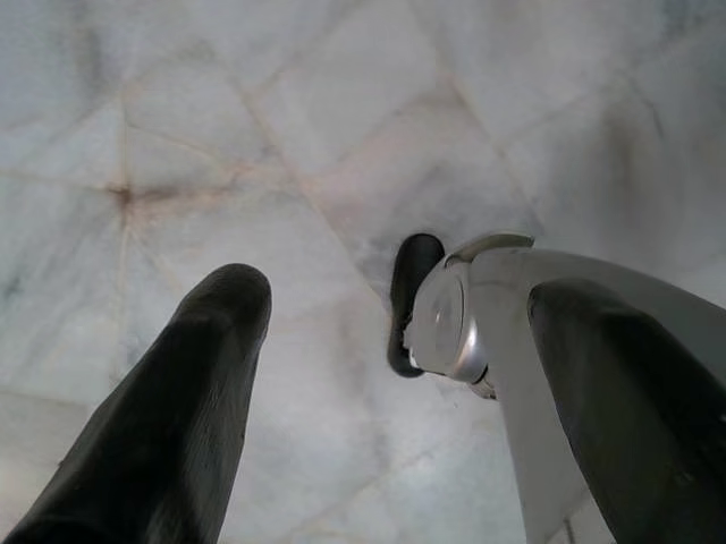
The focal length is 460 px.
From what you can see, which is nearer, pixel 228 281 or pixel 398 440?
pixel 228 281

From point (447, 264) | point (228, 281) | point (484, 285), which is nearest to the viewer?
point (228, 281)

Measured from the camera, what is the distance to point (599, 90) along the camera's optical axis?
626 millimetres

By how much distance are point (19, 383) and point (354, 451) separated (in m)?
0.490

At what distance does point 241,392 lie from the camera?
0.079m

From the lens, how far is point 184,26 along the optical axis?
62.2 centimetres

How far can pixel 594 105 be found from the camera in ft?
2.056

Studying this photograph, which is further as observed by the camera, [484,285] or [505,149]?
[505,149]

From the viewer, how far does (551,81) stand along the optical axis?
624mm

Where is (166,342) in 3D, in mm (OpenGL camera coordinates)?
(-30, -11, -69)

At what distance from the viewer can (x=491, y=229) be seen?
0.638m

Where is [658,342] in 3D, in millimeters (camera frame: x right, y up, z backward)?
(44, -11, -69)

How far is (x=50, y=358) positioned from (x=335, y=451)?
42.8 cm

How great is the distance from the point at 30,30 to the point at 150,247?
0.331 meters

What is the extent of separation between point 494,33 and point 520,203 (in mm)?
230

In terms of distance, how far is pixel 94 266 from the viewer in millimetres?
646

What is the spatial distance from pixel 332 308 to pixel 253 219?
6.48 inches

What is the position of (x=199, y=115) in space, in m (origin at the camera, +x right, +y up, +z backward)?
(-0.227, 0.209, -0.629)

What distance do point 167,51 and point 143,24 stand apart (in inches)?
1.87

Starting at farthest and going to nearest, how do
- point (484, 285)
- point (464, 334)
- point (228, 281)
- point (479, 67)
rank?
point (479, 67) → point (464, 334) → point (484, 285) → point (228, 281)

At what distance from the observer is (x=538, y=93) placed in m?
0.625

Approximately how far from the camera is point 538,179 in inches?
24.88

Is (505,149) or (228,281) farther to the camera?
(505,149)
